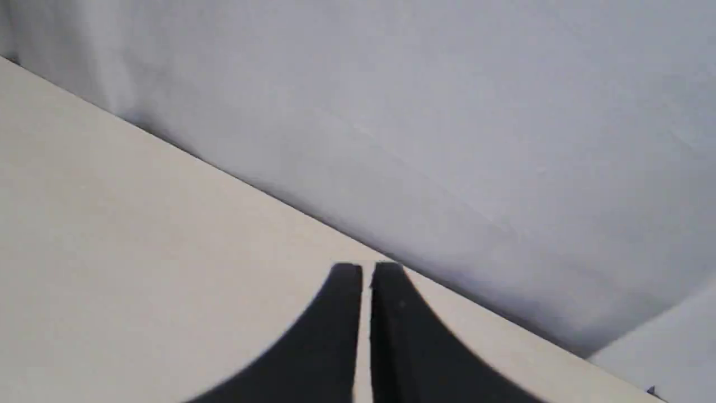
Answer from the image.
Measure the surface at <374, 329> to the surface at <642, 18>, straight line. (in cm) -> 50.9 cm.
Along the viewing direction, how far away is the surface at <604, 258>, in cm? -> 68.5 cm.
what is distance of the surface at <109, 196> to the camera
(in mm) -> 736 mm.
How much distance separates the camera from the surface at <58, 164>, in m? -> 0.747 m.
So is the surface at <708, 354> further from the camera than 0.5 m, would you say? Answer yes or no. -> Yes.
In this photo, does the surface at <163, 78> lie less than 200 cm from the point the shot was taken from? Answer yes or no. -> Yes.
